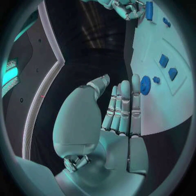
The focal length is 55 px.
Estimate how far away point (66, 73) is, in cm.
119.1
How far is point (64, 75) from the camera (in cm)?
117.3
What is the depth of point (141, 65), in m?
0.19
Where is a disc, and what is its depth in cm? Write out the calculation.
Pixel: (145, 84)
Edge pixels: (145, 75), (145, 95)
Size in pixels = 95 - 75 = 20 px
Actual size ≈ 6.0 cm
Depth = focal length · actual size / size in pixels = 55 · 6.0 / 20 = 16.5 cm
